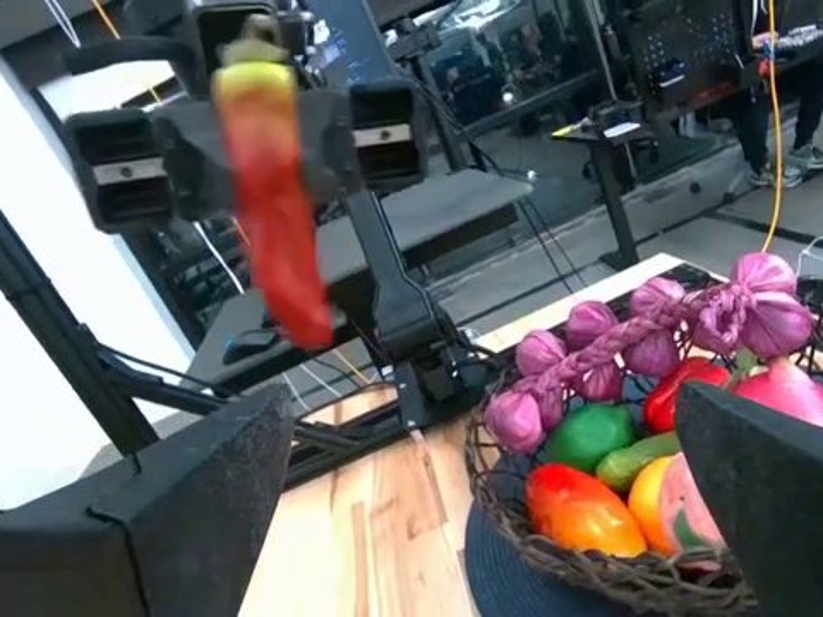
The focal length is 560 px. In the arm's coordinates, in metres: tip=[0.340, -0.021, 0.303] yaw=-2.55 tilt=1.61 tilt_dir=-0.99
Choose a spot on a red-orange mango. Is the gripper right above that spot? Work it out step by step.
Red-orange mango: at (582, 504)
Going straight down, the gripper lands: below the picture
Error right in the picture: about 0.007 m
Error up in the picture: about 0.227 m
Picture right, in the arm's axes = (cos(yaw), sin(yaw)) = (cos(-2.55), sin(-2.55)) = (-0.830, -0.558)
Picture up, in the arm's axes = (-sin(yaw), cos(yaw)) = (0.558, -0.830)
Move = error right * picture right + error up * picture up = 0.007 * (-0.830, -0.558) + 0.227 * (0.558, -0.830) = (0.121, -0.192) m
Target = tip + move = (0.340, -0.021) + (0.121, -0.192) = (0.461, -0.213) m
Distance to move = sqrt(0.121^2 + (-0.192)^2) = 0.227 m
Lined up (within 0.02 m)? 0.227 >= 0.02, so no
